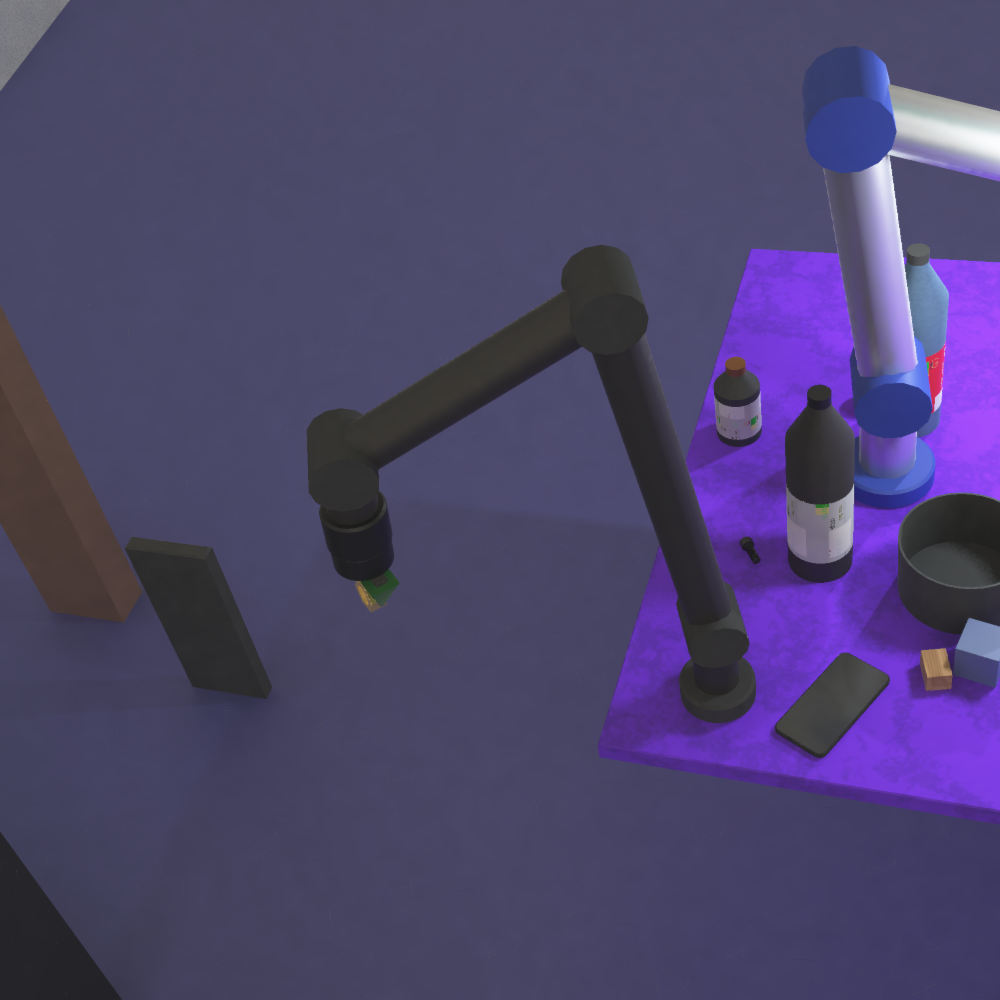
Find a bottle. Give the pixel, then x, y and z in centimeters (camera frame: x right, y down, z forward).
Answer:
(820, 490), at (41.2, -1.2, 192.3)

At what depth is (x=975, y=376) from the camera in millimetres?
2286

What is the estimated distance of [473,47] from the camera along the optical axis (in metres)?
5.095

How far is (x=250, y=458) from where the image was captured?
3799mm

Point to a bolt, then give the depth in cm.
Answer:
(750, 549), 209.3 cm

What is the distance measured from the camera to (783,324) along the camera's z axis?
8.005ft

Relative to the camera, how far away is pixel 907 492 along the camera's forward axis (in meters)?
2.101

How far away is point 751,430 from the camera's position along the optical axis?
2.240m

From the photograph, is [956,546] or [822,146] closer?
[822,146]

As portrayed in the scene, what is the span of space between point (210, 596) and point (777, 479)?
51.07 inches

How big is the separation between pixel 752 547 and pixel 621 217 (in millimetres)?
2347

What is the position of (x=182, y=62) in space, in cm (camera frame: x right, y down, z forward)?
(-113.5, -156.3, 534.5)

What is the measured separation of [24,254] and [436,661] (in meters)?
2.219

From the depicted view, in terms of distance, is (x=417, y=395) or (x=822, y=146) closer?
(x=417, y=395)

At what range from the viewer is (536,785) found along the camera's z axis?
298.0cm

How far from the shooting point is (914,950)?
103.15 inches

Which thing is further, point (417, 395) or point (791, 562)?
point (791, 562)

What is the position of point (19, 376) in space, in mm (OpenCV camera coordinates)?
(-963, -248, 2998)

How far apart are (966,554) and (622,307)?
83.8cm
